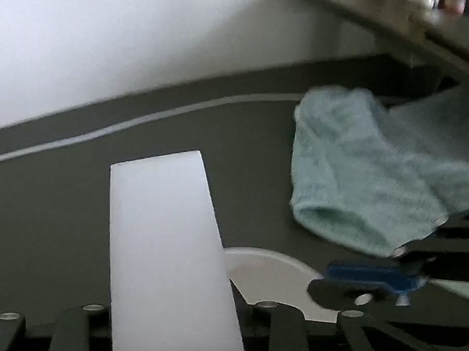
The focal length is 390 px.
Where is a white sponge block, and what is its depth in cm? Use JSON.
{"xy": [176, 336], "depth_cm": 9.0}
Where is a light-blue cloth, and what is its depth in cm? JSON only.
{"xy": [371, 190], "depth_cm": 33.1}
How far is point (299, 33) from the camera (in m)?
0.51
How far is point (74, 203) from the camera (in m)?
0.32
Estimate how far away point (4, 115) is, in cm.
40.8
